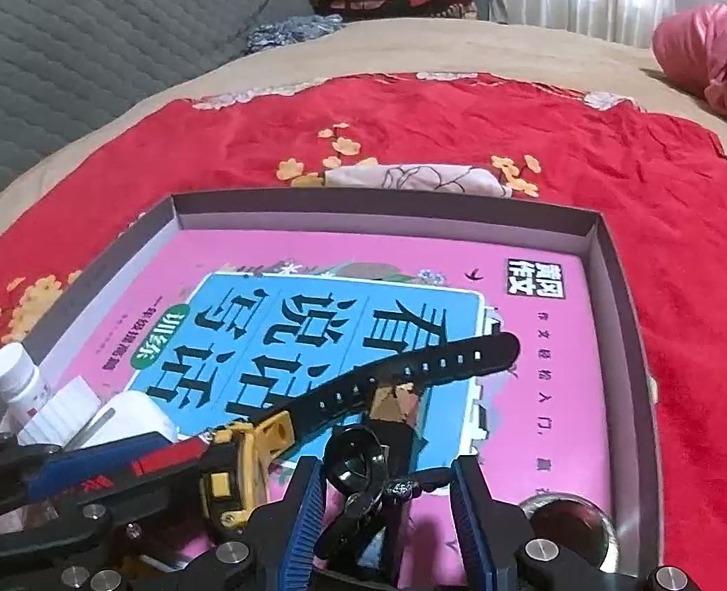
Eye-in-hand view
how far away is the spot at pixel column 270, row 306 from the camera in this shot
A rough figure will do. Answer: 23 cm.
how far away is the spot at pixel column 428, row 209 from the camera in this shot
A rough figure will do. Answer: 26 cm.
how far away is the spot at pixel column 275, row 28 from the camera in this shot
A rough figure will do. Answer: 119 cm.
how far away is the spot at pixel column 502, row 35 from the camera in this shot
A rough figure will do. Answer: 106 cm.
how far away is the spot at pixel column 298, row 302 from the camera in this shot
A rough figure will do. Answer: 23 cm.
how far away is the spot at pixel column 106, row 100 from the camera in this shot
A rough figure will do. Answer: 76 cm.
